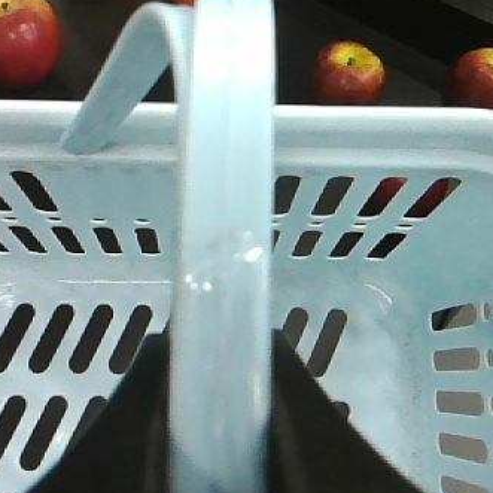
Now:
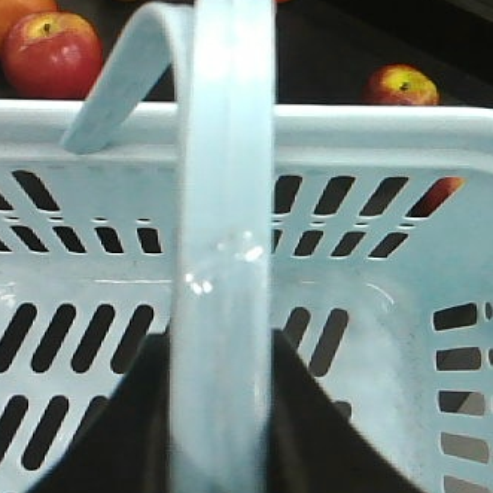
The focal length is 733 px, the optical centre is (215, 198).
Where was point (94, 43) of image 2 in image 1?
[52, 22]
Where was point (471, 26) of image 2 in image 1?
[422, 5]
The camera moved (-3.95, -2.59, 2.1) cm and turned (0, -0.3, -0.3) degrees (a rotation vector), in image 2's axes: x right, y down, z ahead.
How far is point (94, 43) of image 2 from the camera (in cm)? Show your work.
Same point in image 1: (52, 22)
Lens distortion: small
With the camera's turn undone = (52, 22) rotated by (0, 0.3, 0.3) degrees = (57, 21)
Disparity in x = 57 - 94 = -37 px
Pixels from centre = 57 - 215 = -158 px
Depth = (focal length * move right - pixels from centre * move ahead) / disparity = (733 * (-3.95) - (-158) * 2.1) / (-37) = (-2895.35 - (-331.8)) / (-37) = -2563.55 / (-37) = 69.3 cm
